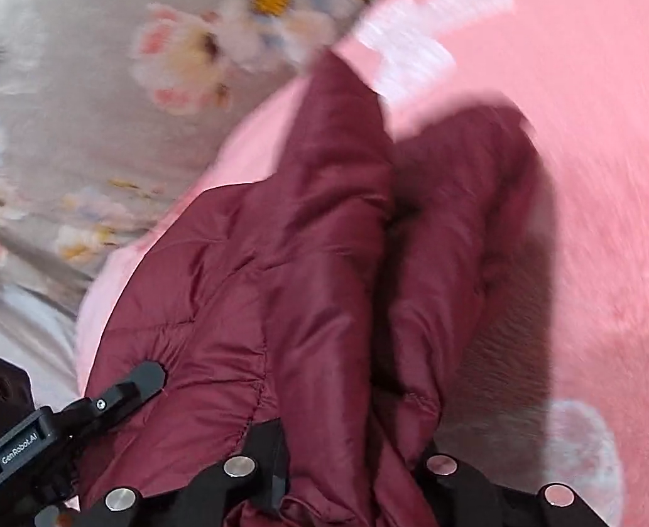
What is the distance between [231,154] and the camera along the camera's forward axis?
0.67 m

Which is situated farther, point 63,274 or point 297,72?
point 63,274

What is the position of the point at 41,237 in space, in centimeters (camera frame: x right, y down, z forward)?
(-70.8, -8.2, 78.7)

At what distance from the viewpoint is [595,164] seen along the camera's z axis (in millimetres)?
173

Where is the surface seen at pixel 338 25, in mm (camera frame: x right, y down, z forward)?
(21, -393, 556)

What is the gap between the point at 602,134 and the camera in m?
0.18

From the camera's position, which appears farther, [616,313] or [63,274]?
[63,274]

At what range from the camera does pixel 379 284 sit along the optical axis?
0.11 metres

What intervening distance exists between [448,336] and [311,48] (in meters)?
0.63

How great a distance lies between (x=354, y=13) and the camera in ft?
1.77

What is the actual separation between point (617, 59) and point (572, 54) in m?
0.04

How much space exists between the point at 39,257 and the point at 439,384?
41.49 inches

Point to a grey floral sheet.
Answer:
(38,38)

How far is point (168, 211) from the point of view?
83.0 centimetres

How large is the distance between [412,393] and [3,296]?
43.36 inches

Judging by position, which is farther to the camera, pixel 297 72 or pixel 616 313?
pixel 297 72

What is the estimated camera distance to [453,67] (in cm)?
33.0

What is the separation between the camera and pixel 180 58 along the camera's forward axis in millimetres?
539
